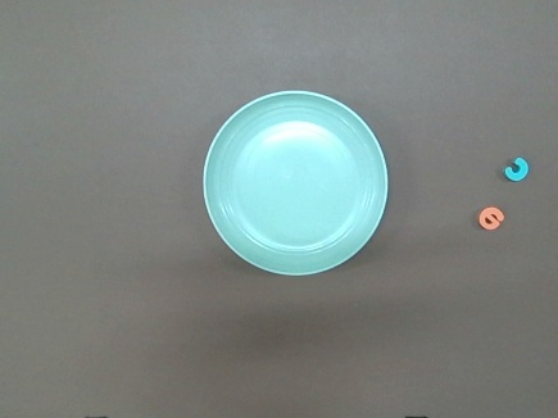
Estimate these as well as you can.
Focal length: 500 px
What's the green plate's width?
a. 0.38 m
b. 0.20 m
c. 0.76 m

b

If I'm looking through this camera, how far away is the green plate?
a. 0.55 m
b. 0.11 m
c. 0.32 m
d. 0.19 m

a

